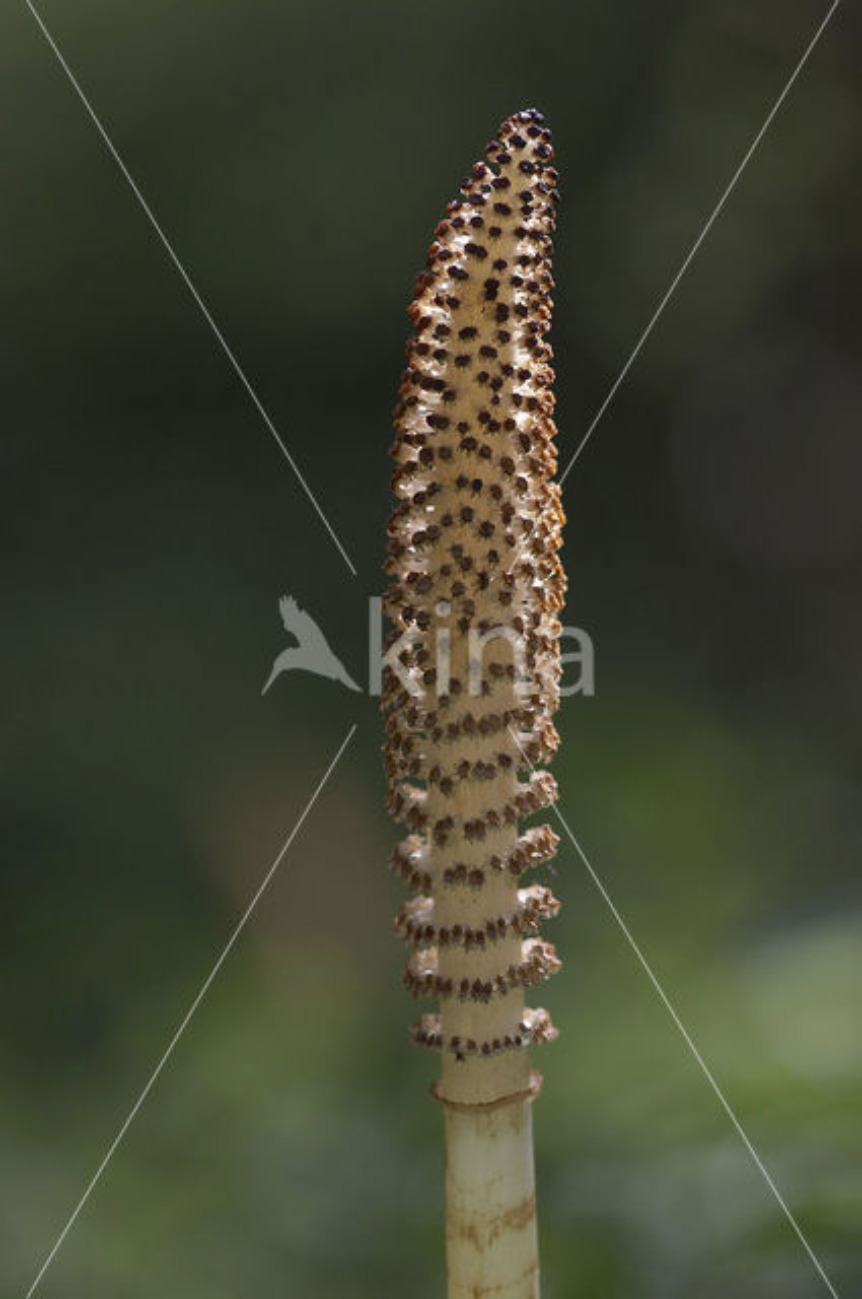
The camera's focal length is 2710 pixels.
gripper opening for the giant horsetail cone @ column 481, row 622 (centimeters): 1
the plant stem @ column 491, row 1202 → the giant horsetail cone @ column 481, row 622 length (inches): 2
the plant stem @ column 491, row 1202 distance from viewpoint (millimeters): 202
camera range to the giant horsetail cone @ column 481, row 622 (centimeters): 19
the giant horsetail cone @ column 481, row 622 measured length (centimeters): 7
